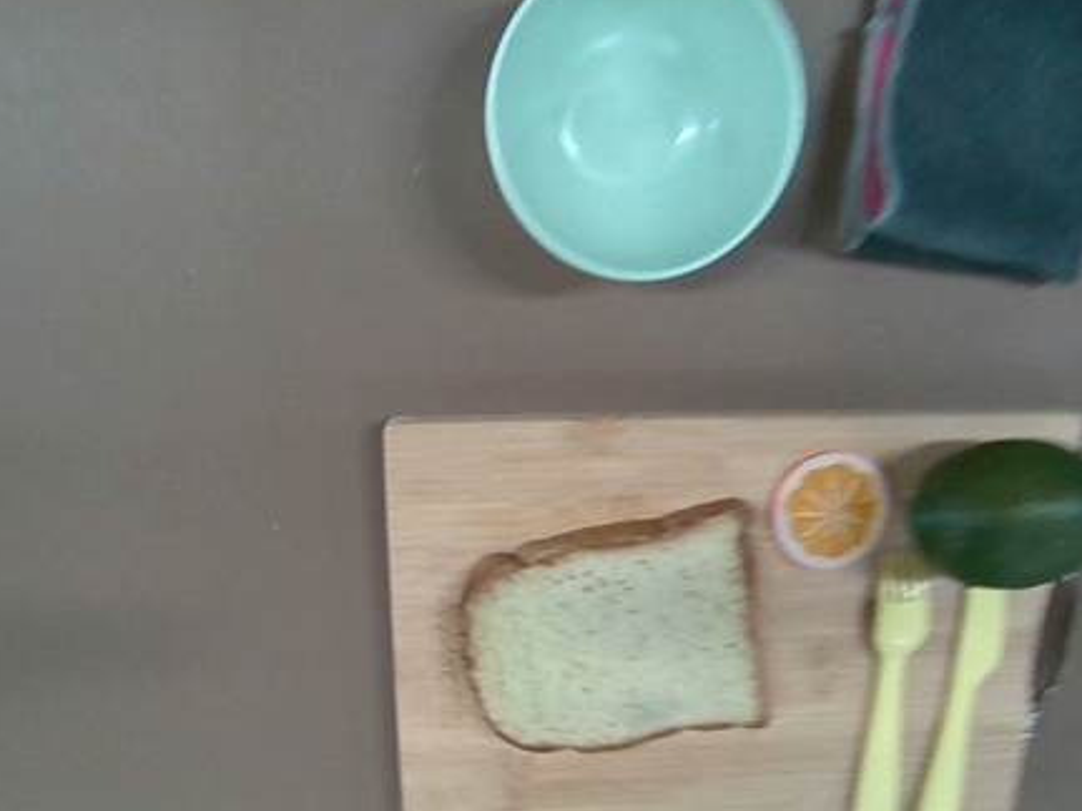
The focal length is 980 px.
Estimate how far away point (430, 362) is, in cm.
43.8
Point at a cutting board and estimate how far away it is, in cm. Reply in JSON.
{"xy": [475, 485], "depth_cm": 44.5}
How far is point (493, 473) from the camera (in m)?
0.44
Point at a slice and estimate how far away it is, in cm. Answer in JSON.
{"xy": [608, 636], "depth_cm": 47.2}
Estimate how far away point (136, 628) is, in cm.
46.9
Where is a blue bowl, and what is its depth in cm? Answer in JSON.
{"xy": [648, 79], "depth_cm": 39.1}
